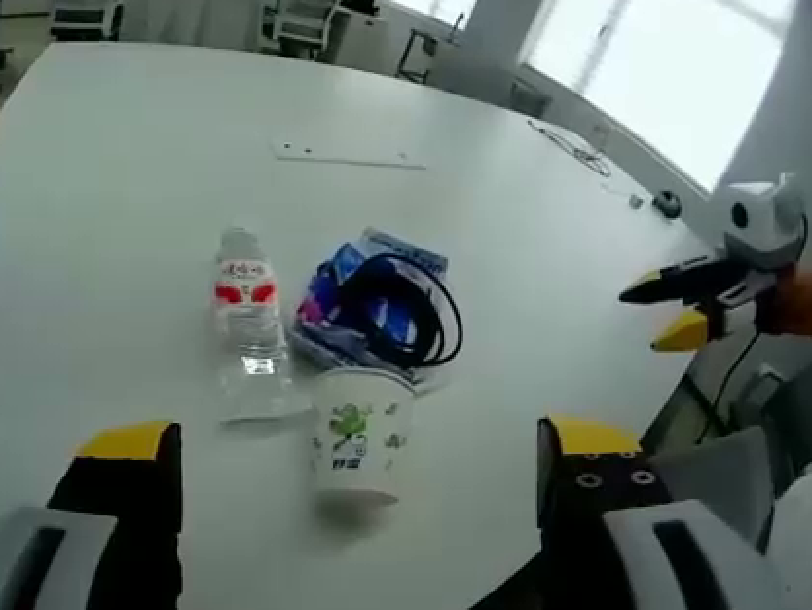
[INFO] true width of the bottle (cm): 4.7
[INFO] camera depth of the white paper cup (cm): 24.2
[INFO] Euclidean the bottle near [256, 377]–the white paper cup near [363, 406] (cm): 8.3
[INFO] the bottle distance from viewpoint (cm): 27.5
